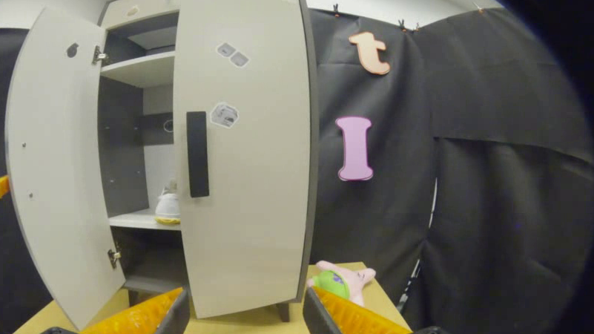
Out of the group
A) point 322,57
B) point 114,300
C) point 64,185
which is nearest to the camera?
point 64,185

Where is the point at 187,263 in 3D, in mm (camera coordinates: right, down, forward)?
(-204, 207, 385)

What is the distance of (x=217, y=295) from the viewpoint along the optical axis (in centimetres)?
41.9

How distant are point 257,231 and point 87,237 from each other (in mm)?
375

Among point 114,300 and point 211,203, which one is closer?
point 211,203

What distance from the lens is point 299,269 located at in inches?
19.69

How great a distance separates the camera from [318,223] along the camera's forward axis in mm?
1026

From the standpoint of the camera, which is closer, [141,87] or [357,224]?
[141,87]

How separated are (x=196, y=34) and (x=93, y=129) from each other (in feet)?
1.083

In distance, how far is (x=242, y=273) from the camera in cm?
44.0

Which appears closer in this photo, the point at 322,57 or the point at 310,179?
the point at 310,179

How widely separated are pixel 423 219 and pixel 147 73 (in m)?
1.302

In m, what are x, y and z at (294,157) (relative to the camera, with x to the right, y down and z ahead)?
(-0.004, -0.020, 0.454)

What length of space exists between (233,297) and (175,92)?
48.6cm

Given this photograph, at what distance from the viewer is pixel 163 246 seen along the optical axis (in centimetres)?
68.8

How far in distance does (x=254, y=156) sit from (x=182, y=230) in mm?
203

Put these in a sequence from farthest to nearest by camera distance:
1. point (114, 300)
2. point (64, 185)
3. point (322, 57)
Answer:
point (322, 57) > point (114, 300) > point (64, 185)

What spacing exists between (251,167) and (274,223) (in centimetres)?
13.5

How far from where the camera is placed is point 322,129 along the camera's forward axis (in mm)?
1004

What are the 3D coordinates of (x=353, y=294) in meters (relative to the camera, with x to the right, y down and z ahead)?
(0.206, 0.445, 0.651)

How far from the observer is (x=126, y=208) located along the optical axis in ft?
1.757

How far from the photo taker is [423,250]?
3.528 feet

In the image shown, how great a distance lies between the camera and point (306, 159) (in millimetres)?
465
